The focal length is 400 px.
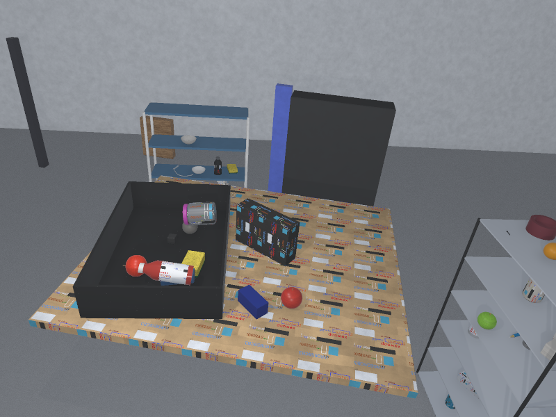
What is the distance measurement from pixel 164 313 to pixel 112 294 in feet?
0.504

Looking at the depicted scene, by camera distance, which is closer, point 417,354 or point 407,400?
point 407,400

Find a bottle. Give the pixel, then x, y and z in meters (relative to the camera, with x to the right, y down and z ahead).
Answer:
(167, 272), at (-0.325, 0.187, 1.191)

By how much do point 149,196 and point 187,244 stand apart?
0.306 meters

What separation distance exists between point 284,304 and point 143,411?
40.07 inches

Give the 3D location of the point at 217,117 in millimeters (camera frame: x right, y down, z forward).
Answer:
(-427, -637, 2840)

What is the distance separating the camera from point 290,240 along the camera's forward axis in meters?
1.362

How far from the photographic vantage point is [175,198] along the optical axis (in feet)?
5.375

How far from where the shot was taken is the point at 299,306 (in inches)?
49.31

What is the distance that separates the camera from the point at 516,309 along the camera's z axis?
4.654ft

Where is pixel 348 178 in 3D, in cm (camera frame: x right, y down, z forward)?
(40.7, -17.4, 233.0)

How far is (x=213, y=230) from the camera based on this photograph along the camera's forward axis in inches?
61.29

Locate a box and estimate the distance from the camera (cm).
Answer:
(267, 231), 139.6 cm

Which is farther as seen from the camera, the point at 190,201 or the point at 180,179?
the point at 180,179

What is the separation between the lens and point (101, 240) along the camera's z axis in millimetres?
1280

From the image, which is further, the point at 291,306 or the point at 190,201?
the point at 190,201

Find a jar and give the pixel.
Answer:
[199, 213]

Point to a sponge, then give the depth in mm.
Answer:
[195, 260], 1338 mm

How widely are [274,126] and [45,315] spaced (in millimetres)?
2105

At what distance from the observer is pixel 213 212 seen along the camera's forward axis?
143.5 cm

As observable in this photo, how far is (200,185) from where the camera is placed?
1614mm
